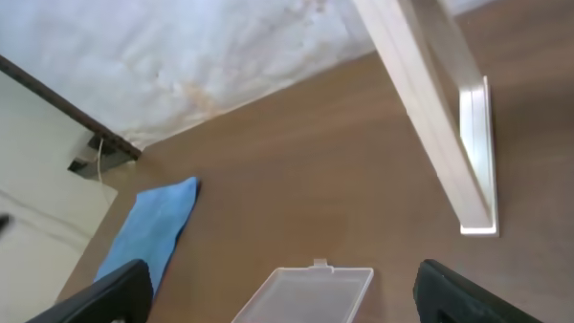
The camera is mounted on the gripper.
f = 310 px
depth at the spot at (545, 124) - 266 mm
viewer distance to the spot at (406, 270) - 274 mm
d(the spot at (468, 186), the spot at (216, 154)) - 509 mm
the spot at (182, 171) / the spot at (545, 124) distance - 645 mm
the spot at (138, 164) behind the spot at (238, 211) (depth) - 498 mm
distance camera to the spot at (182, 171) - 716 mm
the spot at (468, 186) depth - 219 mm
the spot at (216, 154) distance from lens - 649 mm
